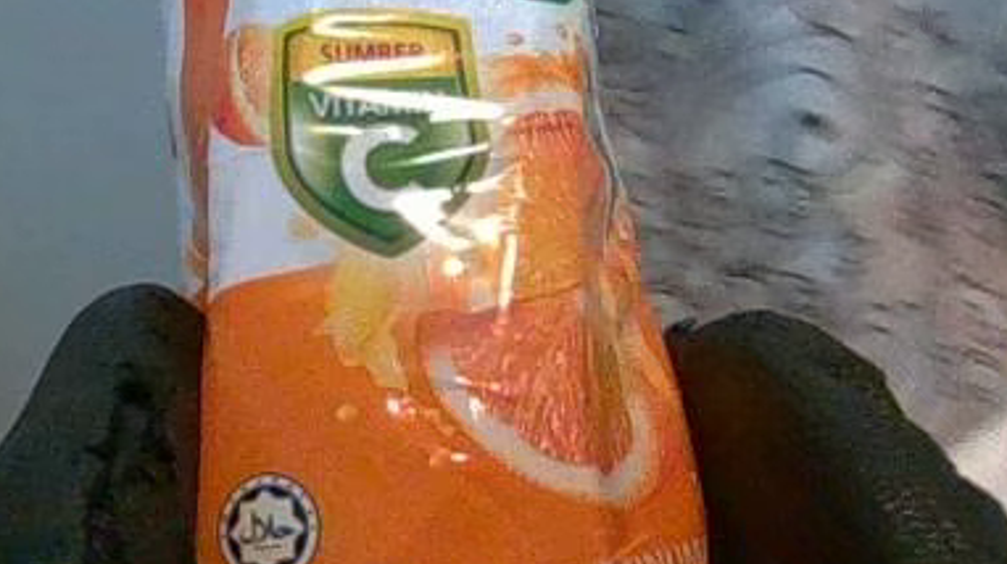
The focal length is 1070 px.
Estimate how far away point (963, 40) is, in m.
0.386
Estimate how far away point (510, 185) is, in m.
0.085
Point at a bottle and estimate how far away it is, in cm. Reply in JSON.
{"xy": [420, 288], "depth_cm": 8.2}
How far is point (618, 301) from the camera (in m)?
0.086
